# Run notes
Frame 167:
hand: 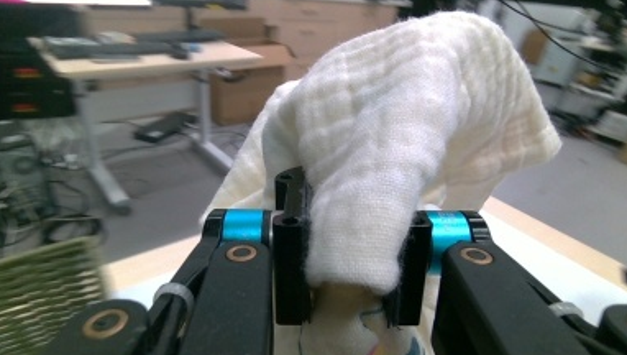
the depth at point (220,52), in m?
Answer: About 1.62 metres.
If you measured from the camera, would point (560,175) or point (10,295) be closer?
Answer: The nearer one is point (10,295).
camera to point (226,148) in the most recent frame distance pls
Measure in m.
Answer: About 2.20 metres.
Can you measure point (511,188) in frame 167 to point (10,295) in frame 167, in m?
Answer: Roughly 2.42 metres in a straight line.
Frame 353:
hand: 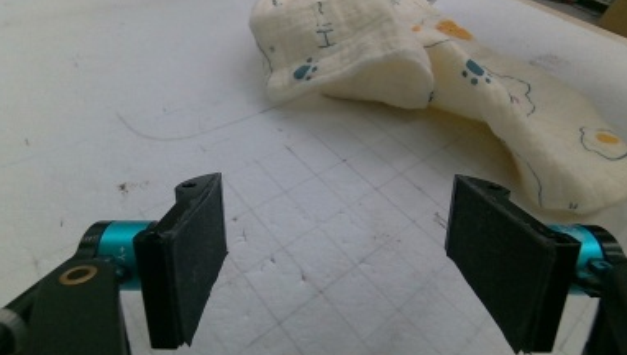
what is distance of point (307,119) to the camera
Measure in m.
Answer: Estimated at 0.21 metres.
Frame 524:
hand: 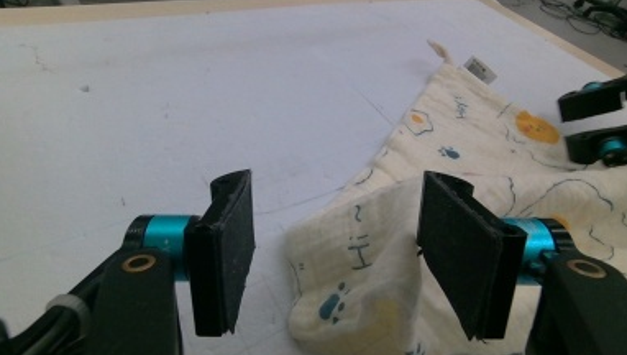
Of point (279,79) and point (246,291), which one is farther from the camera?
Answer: Point (279,79) is the more distant one.
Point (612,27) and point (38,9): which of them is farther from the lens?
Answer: It would be point (612,27).
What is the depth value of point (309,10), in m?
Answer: Approximately 0.38 metres.
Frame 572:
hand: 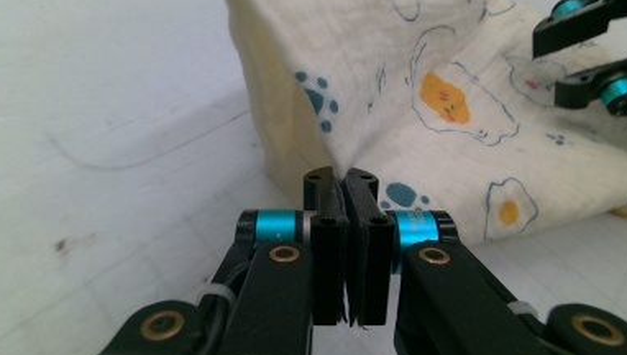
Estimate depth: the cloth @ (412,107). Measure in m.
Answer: The camera is 0.19 metres from the cloth @ (412,107).
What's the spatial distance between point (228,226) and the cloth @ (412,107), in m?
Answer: roughly 0.12 metres
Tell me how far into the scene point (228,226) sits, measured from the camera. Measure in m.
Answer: About 0.14 metres.
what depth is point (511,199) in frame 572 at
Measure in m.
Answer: Somewhere near 0.16 metres.
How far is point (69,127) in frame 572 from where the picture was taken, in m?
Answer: It's 0.15 metres away.
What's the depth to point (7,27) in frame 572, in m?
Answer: About 0.18 metres.
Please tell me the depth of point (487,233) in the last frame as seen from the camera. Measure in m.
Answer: Maybe 0.15 metres.
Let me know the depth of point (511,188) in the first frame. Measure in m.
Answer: Somewhere near 2.22 metres.
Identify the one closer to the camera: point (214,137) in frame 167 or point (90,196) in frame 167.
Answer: The nearer one is point (90,196) in frame 167.
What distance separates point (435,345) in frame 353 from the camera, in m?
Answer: Looks like 0.13 metres.
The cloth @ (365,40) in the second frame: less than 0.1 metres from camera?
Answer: No.
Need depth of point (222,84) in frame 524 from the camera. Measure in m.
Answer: About 0.26 metres from the camera.
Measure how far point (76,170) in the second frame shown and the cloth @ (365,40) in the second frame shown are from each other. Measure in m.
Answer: roughly 0.16 metres
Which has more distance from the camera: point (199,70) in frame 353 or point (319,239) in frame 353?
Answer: Looks like point (199,70) in frame 353.
